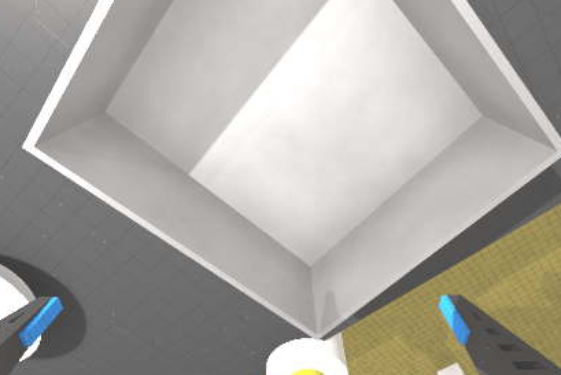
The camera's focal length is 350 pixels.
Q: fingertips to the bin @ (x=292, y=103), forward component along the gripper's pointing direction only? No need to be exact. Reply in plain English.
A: Depth-wise, along the approach, the bin @ (x=292, y=103) lies in front of the fingers by 18 cm.
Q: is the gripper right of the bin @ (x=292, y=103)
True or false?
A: False
